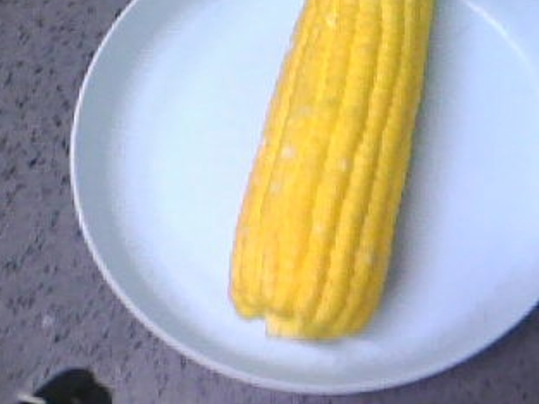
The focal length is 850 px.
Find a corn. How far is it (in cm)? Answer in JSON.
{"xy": [336, 129], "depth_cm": 26.8}
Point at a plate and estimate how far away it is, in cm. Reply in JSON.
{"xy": [159, 129], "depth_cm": 31.8}
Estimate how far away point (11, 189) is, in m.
0.316
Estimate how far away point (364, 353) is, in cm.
28.6
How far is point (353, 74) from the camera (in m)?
0.272
